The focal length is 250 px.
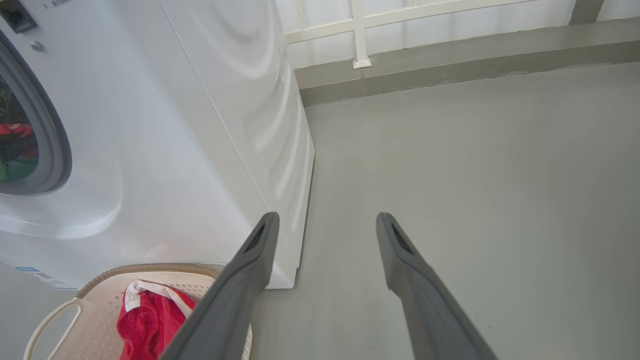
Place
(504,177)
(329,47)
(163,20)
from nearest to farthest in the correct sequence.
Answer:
(163,20) → (504,177) → (329,47)

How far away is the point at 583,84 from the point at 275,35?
100.2 centimetres

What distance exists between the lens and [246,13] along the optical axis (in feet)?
1.16

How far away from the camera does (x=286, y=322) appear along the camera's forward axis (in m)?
0.44

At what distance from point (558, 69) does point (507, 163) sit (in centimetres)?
62.2

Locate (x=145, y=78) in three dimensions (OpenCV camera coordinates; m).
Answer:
(-0.133, -0.094, 0.185)

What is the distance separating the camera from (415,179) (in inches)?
24.47

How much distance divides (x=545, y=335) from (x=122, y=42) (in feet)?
1.97

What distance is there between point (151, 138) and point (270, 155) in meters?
0.19

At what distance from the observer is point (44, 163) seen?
0.28 meters

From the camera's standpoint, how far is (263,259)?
85 mm

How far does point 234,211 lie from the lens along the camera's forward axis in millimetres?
296

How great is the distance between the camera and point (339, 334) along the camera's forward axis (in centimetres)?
41.4

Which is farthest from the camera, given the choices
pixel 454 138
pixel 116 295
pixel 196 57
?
pixel 454 138

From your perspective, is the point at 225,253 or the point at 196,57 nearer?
the point at 196,57

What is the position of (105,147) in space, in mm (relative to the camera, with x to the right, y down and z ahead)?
(-229, -57, 258)

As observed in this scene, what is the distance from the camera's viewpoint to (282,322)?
1.461 feet

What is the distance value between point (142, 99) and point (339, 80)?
2.998 feet

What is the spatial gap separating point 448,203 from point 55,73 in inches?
25.13

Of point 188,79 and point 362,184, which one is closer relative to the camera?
point 188,79

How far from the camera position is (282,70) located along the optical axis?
0.51 meters

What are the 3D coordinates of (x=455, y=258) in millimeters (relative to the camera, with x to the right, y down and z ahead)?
(260, 110, 461)

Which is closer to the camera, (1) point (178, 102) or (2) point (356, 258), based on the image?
(1) point (178, 102)
